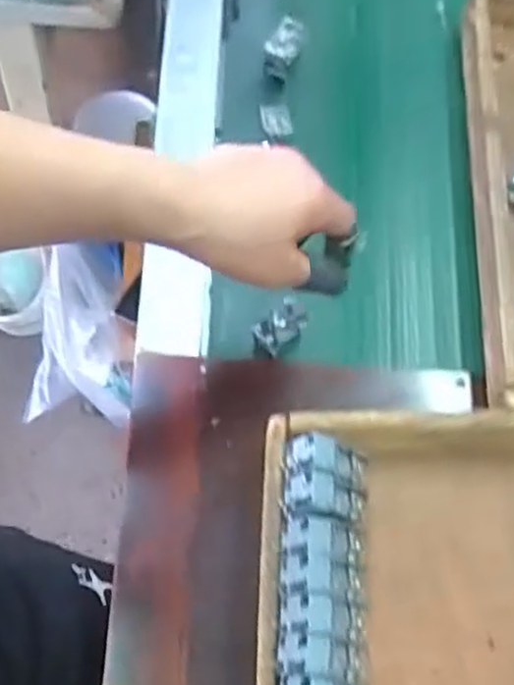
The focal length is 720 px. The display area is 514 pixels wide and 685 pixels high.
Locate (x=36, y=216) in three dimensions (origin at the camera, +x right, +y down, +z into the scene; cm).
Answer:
(-11.6, -5.9, 39.8)

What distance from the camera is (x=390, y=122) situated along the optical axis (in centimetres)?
70.8

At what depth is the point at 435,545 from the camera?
0.46m

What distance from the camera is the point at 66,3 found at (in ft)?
2.33

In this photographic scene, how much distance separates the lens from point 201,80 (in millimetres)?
714

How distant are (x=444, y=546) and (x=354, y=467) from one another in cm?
7.7

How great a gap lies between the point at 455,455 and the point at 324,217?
0.17 meters

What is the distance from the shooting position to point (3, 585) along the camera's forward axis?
0.46 meters

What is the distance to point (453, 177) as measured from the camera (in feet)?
2.34

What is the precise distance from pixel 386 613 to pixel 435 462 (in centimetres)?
10.8

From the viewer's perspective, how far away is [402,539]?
0.46 metres

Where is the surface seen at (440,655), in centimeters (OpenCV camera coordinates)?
(11.5, 19.6, 42.7)

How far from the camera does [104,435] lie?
121.8 cm

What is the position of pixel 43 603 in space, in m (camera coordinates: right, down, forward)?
(-0.149, 0.181, 0.464)

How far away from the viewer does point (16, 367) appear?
1.30 m

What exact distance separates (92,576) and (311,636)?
0.20 metres
